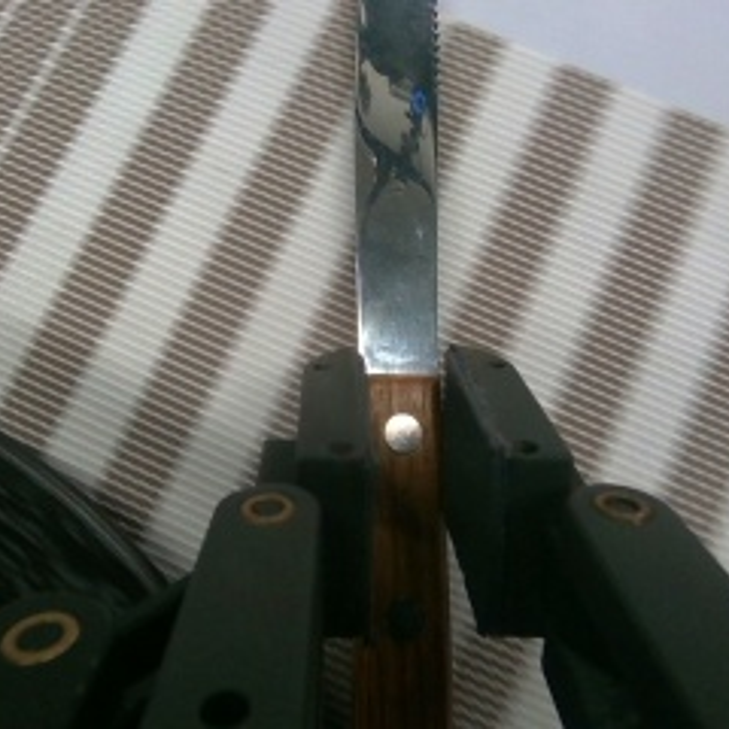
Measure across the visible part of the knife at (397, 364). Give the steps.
Physical size ≈ 1.1 cm
Endpoints: (362, 364), (438, 364)
Size in pixels = 438 - 362 = 76 px
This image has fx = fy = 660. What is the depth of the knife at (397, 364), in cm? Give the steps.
Distance = focal length × physical size / size in pixels = 660 × 1.1 / 76 = 9.6 cm
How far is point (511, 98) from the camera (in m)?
0.13
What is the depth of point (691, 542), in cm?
6.4
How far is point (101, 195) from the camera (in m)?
0.12
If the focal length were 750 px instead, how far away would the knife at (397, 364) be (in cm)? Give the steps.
Distance = focal length × physical size / size in pixels = 750 × 1.1 / 76 = 10.9 cm
